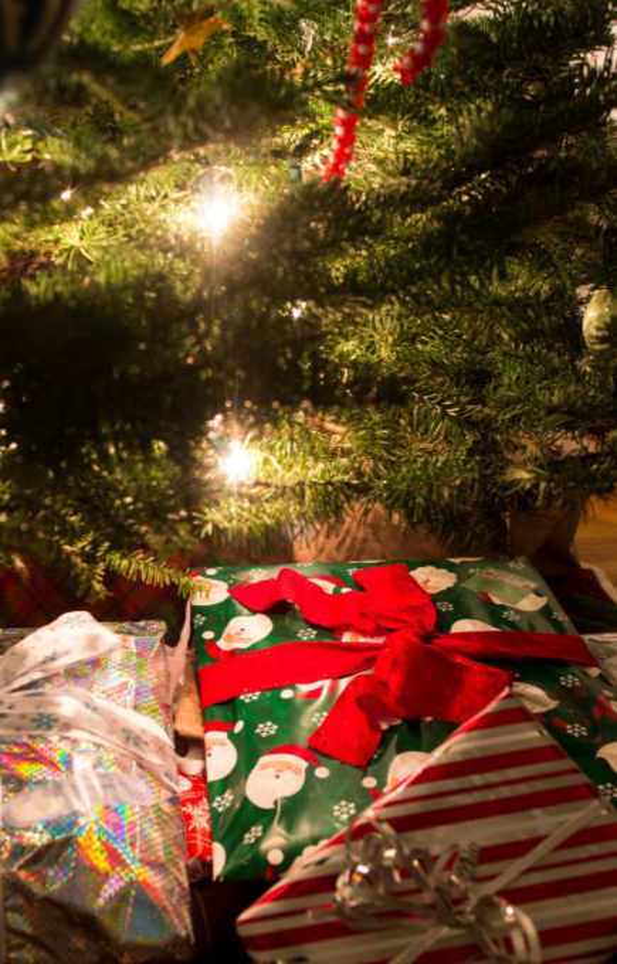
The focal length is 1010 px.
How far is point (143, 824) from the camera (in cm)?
119.3
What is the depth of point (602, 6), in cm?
97.5
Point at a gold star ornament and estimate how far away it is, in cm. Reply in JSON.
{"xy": [193, 33], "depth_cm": 88.6}
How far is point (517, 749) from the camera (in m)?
1.090
